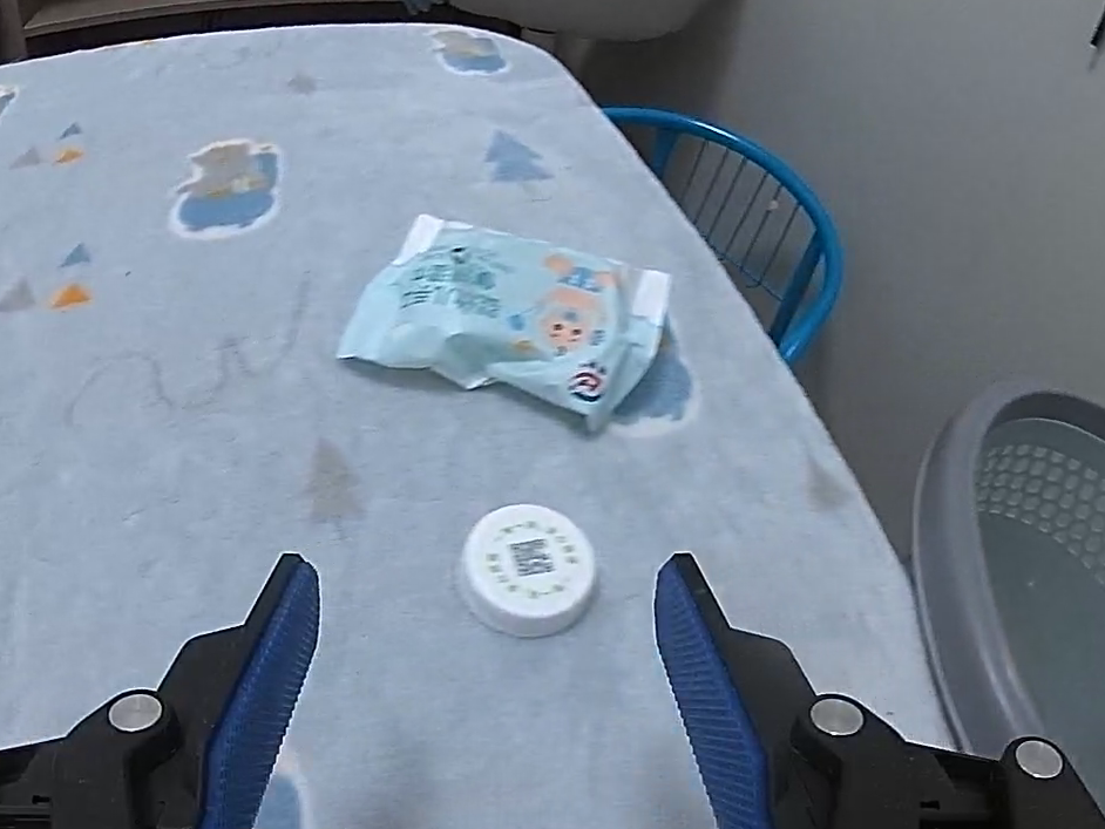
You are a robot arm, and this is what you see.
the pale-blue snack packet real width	5.4 cm
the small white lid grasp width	3.8 cm
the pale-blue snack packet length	10.6 cm
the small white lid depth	19.9 cm
